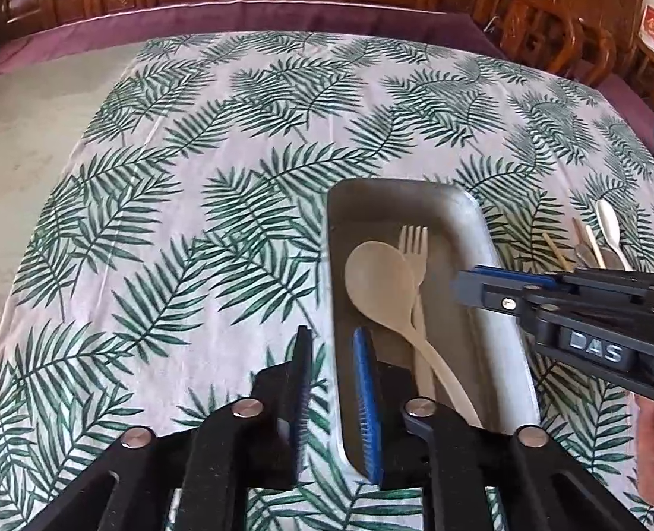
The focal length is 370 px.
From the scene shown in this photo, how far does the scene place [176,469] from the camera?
2.86 inches

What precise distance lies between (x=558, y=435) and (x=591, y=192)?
327mm

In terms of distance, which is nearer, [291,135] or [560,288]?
[560,288]

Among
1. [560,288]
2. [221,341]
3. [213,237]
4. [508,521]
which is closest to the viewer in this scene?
[508,521]

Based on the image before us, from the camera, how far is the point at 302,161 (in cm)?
35.2

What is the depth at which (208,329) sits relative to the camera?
9.89 inches

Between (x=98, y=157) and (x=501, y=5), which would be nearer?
(x=98, y=157)

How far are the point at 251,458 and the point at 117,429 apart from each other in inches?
7.49

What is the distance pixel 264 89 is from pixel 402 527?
47.1 centimetres

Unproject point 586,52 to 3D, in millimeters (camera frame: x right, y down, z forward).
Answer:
(705, -568, 677)

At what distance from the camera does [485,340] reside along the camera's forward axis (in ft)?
0.839

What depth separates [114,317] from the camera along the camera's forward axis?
0.807 feet

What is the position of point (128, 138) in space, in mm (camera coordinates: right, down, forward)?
(-227, -141, 355)

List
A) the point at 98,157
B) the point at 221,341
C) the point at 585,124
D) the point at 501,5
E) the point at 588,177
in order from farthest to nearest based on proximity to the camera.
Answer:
the point at 501,5, the point at 585,124, the point at 588,177, the point at 98,157, the point at 221,341

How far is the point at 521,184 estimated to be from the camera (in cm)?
37.0

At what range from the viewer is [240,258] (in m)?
0.286

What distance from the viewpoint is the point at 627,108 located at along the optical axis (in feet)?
2.663

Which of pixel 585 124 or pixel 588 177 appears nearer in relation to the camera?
pixel 588 177

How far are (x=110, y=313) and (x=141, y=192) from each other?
0.415 feet

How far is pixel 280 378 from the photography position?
10.1 centimetres

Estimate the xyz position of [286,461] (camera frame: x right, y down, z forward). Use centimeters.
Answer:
(-1.0, 4.6, 7.7)

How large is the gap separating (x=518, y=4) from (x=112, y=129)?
1.074 meters

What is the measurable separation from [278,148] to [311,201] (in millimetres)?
80
